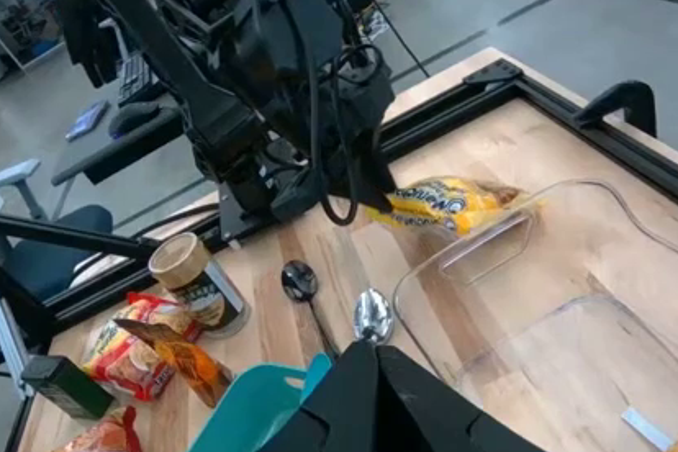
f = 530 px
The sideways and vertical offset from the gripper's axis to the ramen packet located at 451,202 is 10 cm right and 5 cm down.
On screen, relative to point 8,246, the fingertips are lower.
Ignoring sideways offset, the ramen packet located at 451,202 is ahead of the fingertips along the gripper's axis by 37 cm.
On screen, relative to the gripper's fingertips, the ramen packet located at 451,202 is higher.
